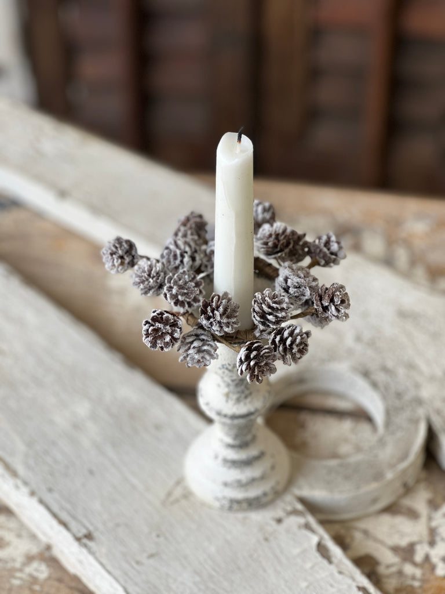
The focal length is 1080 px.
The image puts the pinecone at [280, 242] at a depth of 659 millimeters.
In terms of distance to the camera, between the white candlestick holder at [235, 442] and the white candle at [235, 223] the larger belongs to the white candlestick holder.
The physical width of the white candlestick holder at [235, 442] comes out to 58 millimeters.
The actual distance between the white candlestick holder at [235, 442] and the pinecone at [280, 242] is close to 141 millimeters.
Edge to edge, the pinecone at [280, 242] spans 21 millimeters.
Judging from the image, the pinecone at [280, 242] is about 31 millimeters long.
